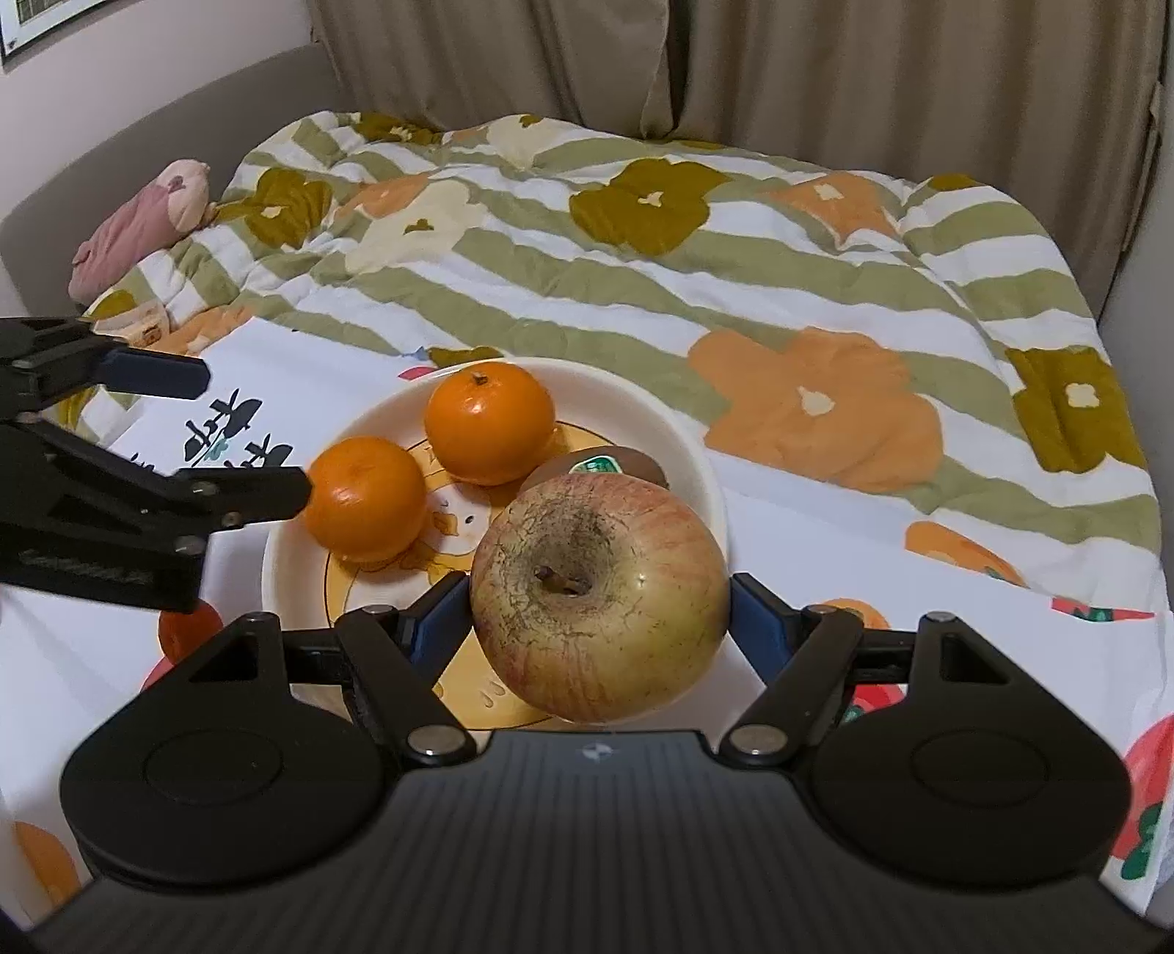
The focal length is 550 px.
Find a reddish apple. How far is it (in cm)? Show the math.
Pixel: (601, 584)
Edges: (471, 598), (728, 598)
Apparent size = 728 - 471 = 257 px
Actual size ≈ 6.0 cm
Distance = focal length * actual size / apparent size = 550 * 6.0 / 257 = 12.8 cm
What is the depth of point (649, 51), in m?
0.824
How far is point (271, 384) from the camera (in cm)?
34.5
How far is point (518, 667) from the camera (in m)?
0.115
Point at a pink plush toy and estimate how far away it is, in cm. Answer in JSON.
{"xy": [173, 207], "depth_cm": 77.1}
